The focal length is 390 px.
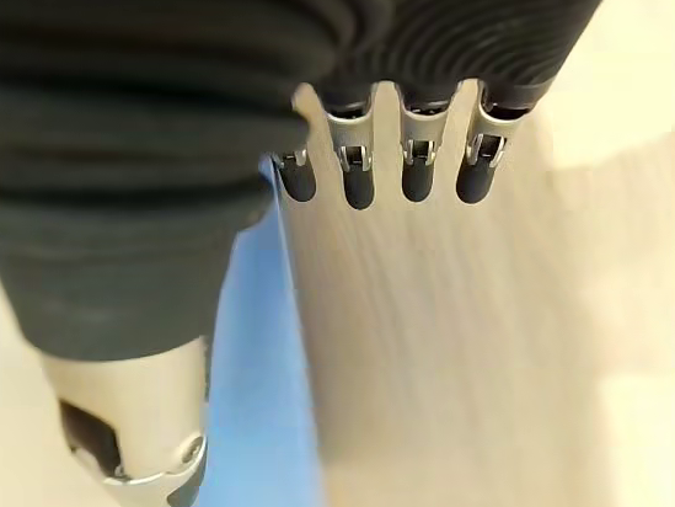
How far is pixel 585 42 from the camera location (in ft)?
0.717

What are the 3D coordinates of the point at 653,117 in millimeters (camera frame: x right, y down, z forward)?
(157, -67, 197)

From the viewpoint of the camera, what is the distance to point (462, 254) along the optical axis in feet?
0.925

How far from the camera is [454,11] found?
7.2 cm

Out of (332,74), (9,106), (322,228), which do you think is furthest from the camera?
(322,228)

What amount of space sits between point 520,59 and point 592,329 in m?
0.190

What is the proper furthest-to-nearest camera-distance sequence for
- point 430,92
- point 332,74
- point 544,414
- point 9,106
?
point 544,414, point 430,92, point 332,74, point 9,106

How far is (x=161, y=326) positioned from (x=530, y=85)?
10.2 centimetres

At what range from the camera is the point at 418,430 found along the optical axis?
1.045ft

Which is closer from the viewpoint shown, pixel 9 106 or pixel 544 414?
pixel 9 106

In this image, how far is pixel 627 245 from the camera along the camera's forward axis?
206 mm

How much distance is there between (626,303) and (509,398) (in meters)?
0.097

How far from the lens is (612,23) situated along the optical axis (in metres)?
0.208

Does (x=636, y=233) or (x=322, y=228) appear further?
(x=322, y=228)

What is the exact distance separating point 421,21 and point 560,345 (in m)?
0.223

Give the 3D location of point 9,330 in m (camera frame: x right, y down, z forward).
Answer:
(-0.214, 0.050, 0.246)

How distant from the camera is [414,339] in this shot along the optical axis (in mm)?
319

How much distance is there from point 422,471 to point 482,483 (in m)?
0.056

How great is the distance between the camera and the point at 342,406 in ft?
1.254

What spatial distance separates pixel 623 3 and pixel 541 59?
173mm

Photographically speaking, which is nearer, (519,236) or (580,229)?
(580,229)

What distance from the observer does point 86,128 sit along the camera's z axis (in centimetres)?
4.5

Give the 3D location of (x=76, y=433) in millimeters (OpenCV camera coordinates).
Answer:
(-47, 32, 66)
